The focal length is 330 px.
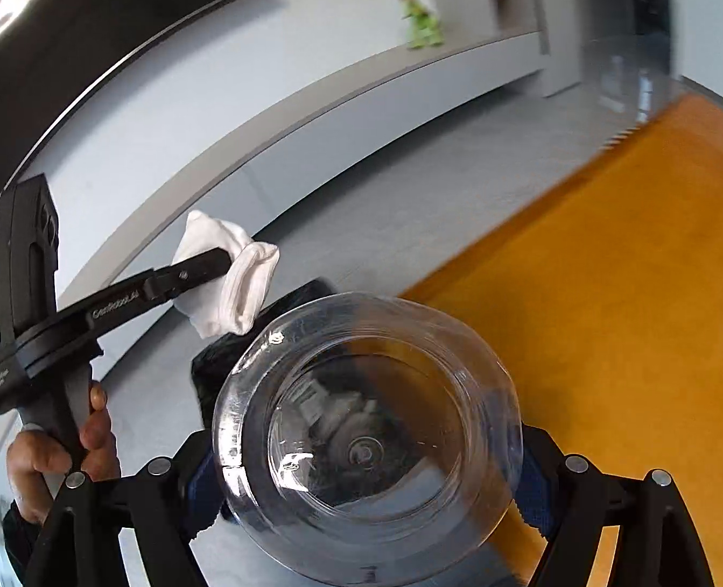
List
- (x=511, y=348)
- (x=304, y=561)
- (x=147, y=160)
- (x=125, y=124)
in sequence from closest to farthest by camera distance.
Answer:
(x=304, y=561)
(x=511, y=348)
(x=125, y=124)
(x=147, y=160)

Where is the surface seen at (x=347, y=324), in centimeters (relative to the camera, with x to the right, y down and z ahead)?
(-0.5, 1.0, 10.7)

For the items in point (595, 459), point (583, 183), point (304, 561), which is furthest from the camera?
point (583, 183)

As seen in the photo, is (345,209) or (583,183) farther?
(345,209)

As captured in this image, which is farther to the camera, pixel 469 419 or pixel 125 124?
pixel 125 124

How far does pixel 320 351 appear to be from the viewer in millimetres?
103

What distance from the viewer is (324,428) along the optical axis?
0.313 feet

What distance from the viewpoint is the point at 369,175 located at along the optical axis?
3.661ft

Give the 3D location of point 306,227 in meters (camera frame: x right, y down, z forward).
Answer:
(-0.182, -0.218, 1.060)

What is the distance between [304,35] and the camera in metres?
0.796

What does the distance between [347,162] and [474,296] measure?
777mm

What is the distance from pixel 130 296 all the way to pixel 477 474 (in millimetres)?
145

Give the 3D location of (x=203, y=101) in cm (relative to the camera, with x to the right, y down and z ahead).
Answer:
(-46.8, -57.4, 77.8)

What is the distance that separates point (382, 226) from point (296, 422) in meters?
0.881

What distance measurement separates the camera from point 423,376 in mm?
100

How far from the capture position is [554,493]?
6.5 cm

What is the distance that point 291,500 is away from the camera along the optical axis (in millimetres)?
83

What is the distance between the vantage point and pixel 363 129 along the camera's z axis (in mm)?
832

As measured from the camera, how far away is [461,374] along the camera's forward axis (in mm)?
95

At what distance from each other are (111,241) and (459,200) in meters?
1.068

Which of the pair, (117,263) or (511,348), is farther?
(117,263)

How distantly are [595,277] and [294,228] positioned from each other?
993 mm

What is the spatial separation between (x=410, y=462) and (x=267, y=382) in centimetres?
5.0
